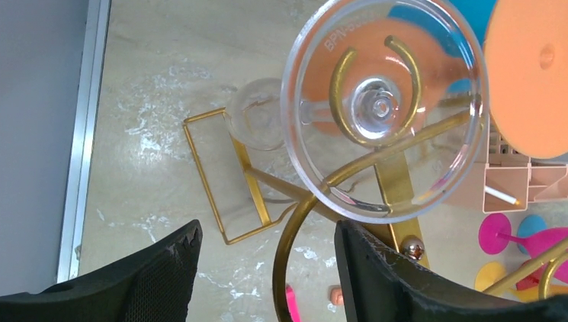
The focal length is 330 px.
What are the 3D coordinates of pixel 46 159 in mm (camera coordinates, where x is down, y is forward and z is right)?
(-1, 334, -240)

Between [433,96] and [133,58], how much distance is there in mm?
377

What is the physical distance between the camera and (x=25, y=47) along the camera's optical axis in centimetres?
27.4

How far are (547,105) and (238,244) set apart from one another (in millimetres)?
377

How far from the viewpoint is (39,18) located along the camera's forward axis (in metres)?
0.291

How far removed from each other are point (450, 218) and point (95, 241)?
0.520 m

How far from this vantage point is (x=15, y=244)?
29.6 cm

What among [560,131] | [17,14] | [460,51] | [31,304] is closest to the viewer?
[31,304]

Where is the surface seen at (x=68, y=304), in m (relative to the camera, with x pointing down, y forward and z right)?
(0.025, 0.057, -0.038)

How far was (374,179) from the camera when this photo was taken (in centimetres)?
11.3

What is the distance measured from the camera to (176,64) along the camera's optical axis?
40.6cm

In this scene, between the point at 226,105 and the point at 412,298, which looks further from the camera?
the point at 226,105

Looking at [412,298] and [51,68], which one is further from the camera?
[51,68]

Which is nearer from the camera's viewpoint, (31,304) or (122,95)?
(31,304)

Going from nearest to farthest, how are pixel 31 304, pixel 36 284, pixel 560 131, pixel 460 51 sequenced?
pixel 31 304 < pixel 460 51 < pixel 560 131 < pixel 36 284

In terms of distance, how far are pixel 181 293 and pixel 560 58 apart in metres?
0.167

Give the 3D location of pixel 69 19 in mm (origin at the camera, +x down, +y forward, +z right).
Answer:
(-146, 347, -222)

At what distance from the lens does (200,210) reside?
1.380 ft

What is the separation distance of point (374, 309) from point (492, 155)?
0.520 metres

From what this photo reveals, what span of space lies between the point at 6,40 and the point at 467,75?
1.020 feet

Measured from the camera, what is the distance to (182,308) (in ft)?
0.388

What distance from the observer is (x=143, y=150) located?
0.400 m

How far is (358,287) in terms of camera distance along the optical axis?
113mm
